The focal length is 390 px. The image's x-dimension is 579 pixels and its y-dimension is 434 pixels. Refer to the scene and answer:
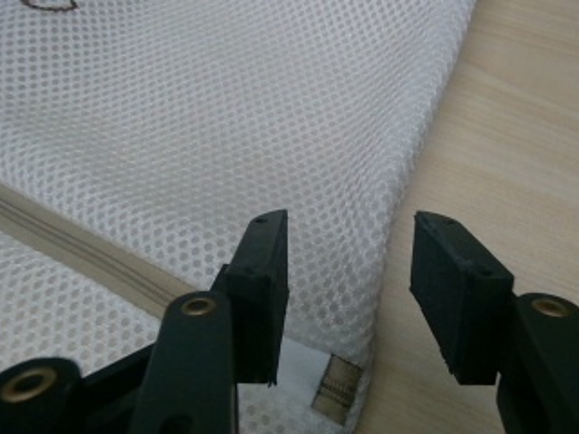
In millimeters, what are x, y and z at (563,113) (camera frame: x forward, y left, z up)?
(156, -115, 44)

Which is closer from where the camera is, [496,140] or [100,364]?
[100,364]

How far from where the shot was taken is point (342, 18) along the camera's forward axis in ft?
0.589

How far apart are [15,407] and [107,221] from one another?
3.88 inches

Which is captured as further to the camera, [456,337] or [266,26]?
[266,26]

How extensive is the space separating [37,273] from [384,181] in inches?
4.86

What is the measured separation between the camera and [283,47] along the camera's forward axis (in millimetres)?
176

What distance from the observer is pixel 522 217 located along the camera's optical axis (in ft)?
0.457

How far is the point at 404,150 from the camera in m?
0.142

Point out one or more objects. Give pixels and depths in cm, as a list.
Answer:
- small tag [339,387]: 11.5 cm

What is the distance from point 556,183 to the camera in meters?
0.144

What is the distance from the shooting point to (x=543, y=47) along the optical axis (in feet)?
0.562

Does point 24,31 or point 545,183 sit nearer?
point 545,183

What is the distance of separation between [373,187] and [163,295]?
0.080 metres

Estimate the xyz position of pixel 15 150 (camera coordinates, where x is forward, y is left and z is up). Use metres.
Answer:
(0.158, 0.105, 0.025)

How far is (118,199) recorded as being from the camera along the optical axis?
5.82 inches

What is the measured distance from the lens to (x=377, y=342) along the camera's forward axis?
0.127 metres

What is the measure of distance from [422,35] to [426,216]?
0.114 meters
